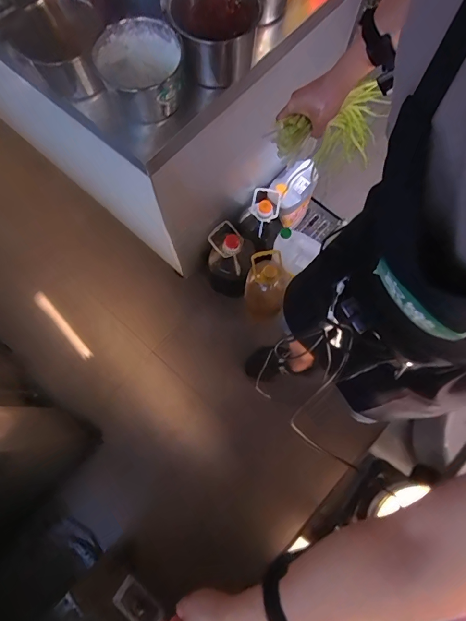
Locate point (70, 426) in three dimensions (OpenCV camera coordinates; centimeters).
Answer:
(-58.3, 41.9, 133.7)

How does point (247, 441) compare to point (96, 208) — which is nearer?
point (247, 441)

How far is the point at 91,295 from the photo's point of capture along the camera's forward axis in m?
1.515

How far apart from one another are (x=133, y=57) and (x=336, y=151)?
1.001 metres

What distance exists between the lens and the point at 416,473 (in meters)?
1.000

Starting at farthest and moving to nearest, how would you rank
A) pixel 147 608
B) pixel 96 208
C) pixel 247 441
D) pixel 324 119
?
pixel 96 208
pixel 247 441
pixel 147 608
pixel 324 119

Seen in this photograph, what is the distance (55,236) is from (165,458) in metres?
0.986

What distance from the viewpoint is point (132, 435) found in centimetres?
138.0

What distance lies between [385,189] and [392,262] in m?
0.293

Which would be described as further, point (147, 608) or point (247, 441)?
point (247, 441)

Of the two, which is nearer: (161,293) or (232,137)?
(232,137)

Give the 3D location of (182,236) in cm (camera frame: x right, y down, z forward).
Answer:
(-16.6, -24.4, 122.1)

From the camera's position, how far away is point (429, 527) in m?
0.285

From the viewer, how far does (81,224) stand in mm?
1534

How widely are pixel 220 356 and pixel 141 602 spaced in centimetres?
80.4

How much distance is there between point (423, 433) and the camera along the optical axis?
1071 millimetres

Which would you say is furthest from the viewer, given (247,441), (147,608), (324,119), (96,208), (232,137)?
(96,208)

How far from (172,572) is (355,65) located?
1547mm

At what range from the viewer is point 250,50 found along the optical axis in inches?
29.92

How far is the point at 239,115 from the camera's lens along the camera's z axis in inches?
45.90

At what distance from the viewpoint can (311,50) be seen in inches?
44.86

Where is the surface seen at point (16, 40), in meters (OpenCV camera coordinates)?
(-0.406, -0.507, 0.699)

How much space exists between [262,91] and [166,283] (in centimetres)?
76.9
